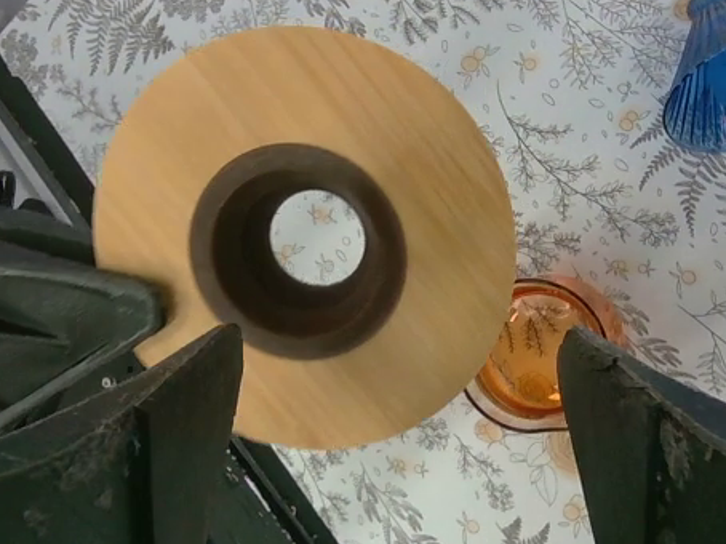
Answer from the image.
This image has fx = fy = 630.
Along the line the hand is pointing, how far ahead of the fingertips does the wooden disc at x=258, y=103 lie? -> 2.1 inches
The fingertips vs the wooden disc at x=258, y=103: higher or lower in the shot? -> Lower
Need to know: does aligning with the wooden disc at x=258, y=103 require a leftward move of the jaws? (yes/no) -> Yes
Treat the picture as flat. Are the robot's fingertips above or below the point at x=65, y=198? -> Below
